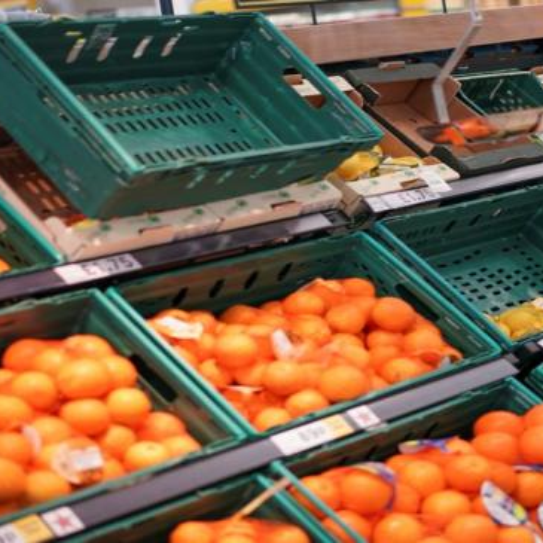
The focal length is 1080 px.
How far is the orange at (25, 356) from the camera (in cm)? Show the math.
Edge pixels: (1, 367), (48, 342)
Actual size ≈ 11.1 cm
Apparent size = √((48 − 1)² + (367 − 342)²) = 53 px
Depth = focal length × actual size / apparent size = 1080 × 11.1 / 53 = 226.2 cm
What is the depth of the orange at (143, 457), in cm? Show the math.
Edge pixels: (123, 464), (167, 449)
Actual size ≈ 9.1 cm
Apparent size = √((167 − 123)² + (464 − 449)²) = 46 px
Depth = focal length × actual size / apparent size = 1080 × 9.1 / 46 = 213.7 cm
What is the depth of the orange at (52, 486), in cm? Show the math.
Edge pixels: (26, 487), (72, 487)
Actual size ≈ 8.3 cm
Apparent size = 72 − 26 = 46 px
Depth = focal length × actual size / apparent size = 1080 × 8.3 / 46 = 194.9 cm
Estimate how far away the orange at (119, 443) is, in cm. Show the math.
Edge pixels: (128, 427), (105, 453)
Actual size ≈ 7.0 cm
Apparent size = √((128 − 105)² + (453 − 427)²) = 35 px
Depth = focal length × actual size / apparent size = 1080 × 7.0 / 35 = 216.0 cm
